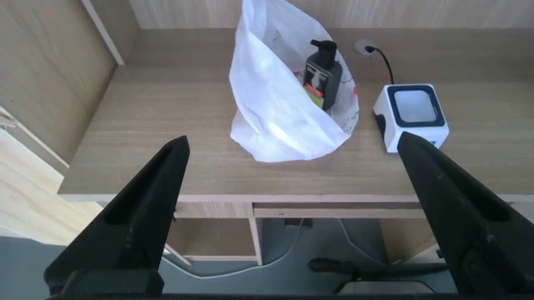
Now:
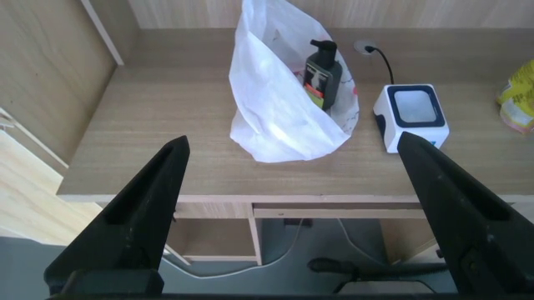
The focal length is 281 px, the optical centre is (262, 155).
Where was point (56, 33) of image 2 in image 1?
[57, 33]
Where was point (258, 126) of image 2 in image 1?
[258, 125]
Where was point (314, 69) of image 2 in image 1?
[315, 69]
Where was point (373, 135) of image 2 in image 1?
[373, 135]
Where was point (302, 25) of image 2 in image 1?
[302, 25]
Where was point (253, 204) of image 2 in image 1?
[253, 204]
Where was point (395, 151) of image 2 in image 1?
[395, 150]
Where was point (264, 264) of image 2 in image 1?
[264, 264]
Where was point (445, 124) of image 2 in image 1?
[445, 124]
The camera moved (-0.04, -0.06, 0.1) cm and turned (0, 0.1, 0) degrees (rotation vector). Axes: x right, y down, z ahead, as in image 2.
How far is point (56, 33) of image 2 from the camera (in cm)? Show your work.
Same point in image 1: (57, 33)
Lens distortion: small
Without the rotation = (57, 33) rotated by (0, -0.1, 0) degrees = (56, 33)
Disparity in x = 56 − 56 = 0 px, too small to triangulate
Estimated depth ≈ 46.4 cm
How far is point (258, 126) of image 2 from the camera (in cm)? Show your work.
Same point in image 1: (258, 125)
Lens distortion: small
Without the rotation = (258, 125) rotated by (0, -0.1, 0) degrees = (258, 125)
Disparity in y = 125 − 126 = -1 px, too small to triangulate
Estimated depth ≈ 43.2 cm
